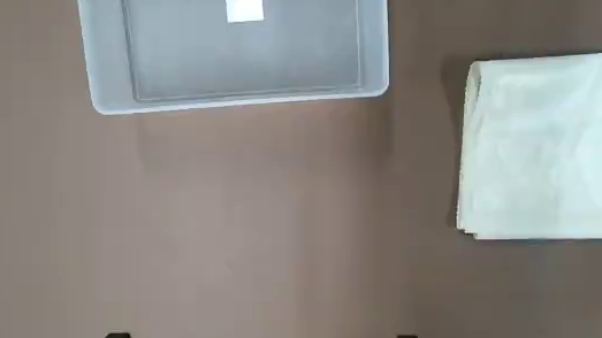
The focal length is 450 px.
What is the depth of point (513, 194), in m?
0.587
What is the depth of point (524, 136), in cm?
57.2
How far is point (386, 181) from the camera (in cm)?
59.8
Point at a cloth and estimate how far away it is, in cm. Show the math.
Pixel: (558, 159)
Edge pixels: (557, 58), (557, 237)
Size in the image = 237 - 58 = 179 px
True size ≈ 23.2 cm
Depth = focal length * true size / size in the image = 450 * 23.2 / 179 = 58.3 cm
